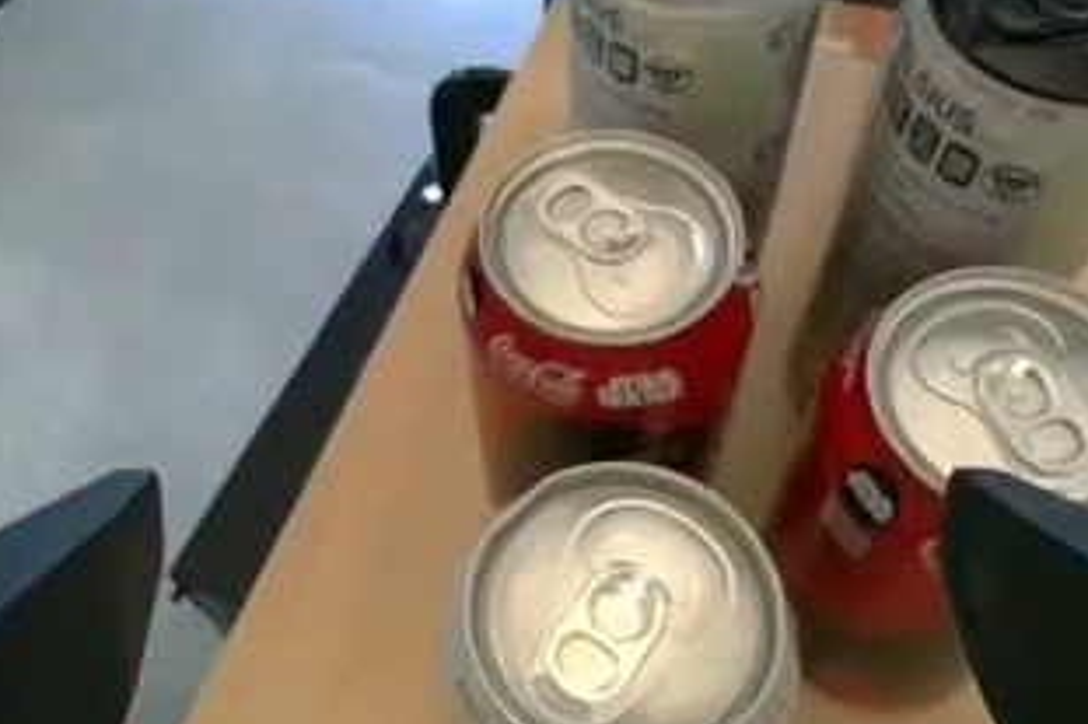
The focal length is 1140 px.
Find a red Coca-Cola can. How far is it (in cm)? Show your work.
Location: (606, 292)
Opposite edges: (470, 328), (754, 287)
Span in the image = √((754 - 470)² + (328 - 287)²) = 287 px
Real span ≈ 5.8 cm
Distance = focal length · real span / span in the image = 1140 · 5.8 / 287 = 23.0 cm
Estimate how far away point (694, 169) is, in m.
0.238
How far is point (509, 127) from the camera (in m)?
0.405
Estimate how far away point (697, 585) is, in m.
0.191
